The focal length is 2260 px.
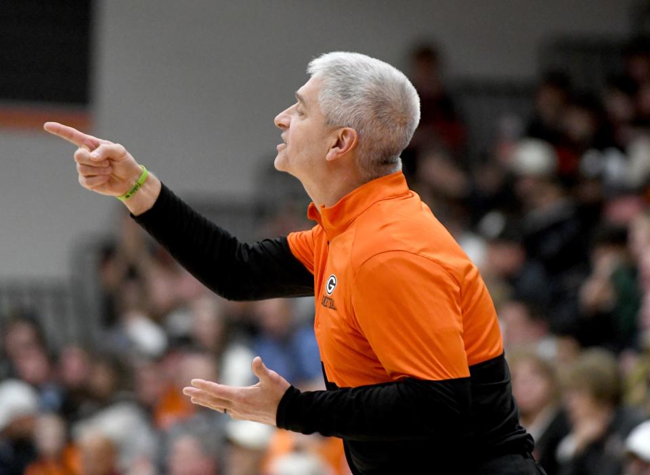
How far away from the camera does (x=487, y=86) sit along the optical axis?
2036 cm

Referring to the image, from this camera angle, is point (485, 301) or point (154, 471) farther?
point (154, 471)

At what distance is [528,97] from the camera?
2058cm

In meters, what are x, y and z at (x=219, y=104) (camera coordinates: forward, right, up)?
(20.30, -0.95, 1.20)

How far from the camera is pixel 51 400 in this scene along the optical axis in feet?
48.3

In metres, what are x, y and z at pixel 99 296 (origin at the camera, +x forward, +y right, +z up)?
(18.69, -1.86, -0.49)

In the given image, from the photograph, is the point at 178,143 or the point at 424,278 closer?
the point at 424,278

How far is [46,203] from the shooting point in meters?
20.0

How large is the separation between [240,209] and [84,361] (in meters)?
5.24

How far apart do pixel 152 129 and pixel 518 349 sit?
10066 millimetres

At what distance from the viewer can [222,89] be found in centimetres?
2034

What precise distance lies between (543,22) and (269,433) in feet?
33.1

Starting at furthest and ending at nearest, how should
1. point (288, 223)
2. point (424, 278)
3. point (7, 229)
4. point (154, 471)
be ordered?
1. point (7, 229)
2. point (288, 223)
3. point (154, 471)
4. point (424, 278)

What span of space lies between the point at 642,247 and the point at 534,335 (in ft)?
3.00

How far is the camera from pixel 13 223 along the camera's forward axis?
19.9 m

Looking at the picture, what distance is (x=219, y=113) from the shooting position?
20312 millimetres

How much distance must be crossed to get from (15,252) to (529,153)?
5.86 m

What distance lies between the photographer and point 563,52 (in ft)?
67.3

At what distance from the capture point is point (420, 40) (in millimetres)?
20469

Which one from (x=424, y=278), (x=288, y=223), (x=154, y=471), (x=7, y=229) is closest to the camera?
(x=424, y=278)

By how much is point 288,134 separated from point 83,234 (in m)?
14.6

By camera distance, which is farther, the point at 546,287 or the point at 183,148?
the point at 183,148

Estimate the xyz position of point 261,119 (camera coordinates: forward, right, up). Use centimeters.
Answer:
(2033, -57, 106)
